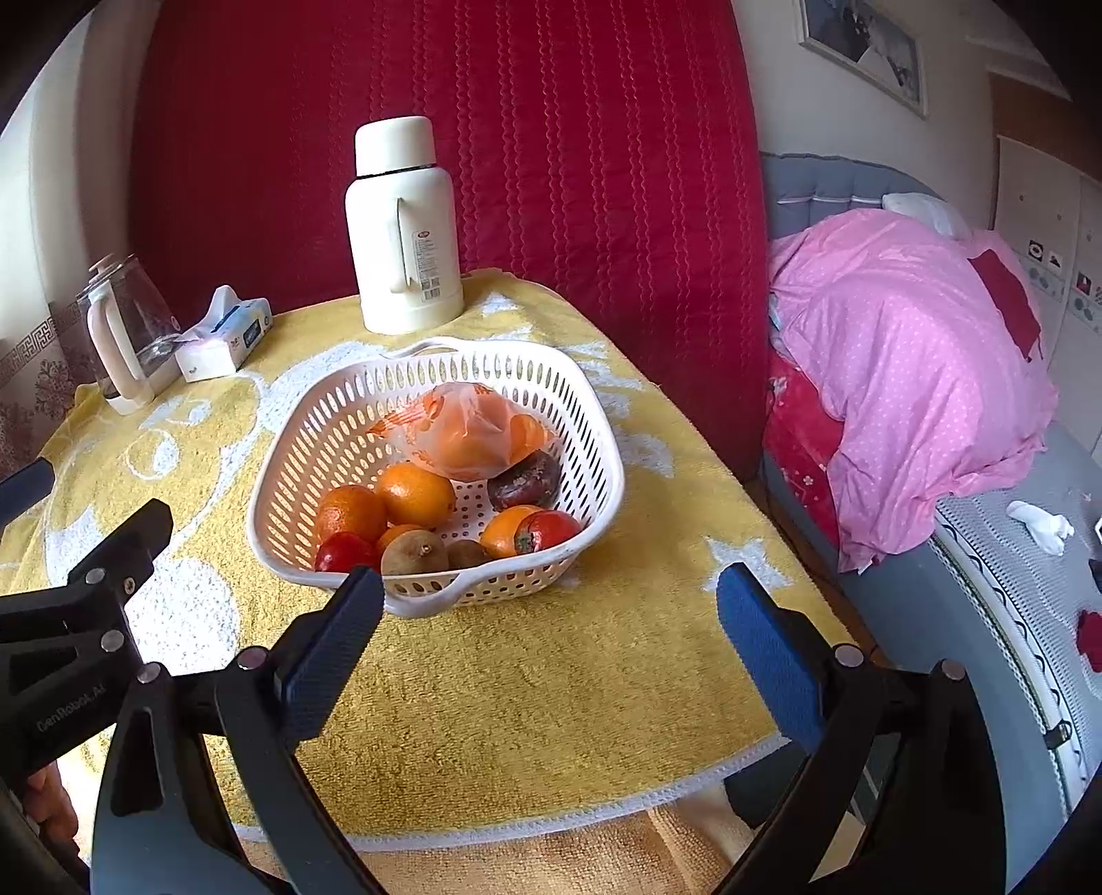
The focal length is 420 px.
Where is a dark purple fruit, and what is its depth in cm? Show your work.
Location: (534, 480)
Edges: (487, 484), (559, 476)
Size in the image = sqrt((559 - 487)^2 + (484 - 476)^2) = 72 px
Physical size: about 4.0 cm
Distance = focal length * physical size / size in the image = 420 * 4.0 / 72 = 23.3 cm
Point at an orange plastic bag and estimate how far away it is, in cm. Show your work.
Location: (465, 433)
Edges: (435, 472), (491, 389)
Size in the image = sqrt((491 - 435)^2 + (472 - 389)^2) = 100 px
Physical size: about 5.1 cm
Distance = focal length * physical size / size in the image = 420 * 5.1 / 100 = 21.4 cm
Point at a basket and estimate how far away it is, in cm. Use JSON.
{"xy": [323, 449], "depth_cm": 22.4}
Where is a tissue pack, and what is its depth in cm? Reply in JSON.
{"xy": [215, 346], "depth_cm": 37.0}
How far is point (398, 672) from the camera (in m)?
0.169
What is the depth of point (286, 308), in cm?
83.7
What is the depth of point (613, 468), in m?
0.171
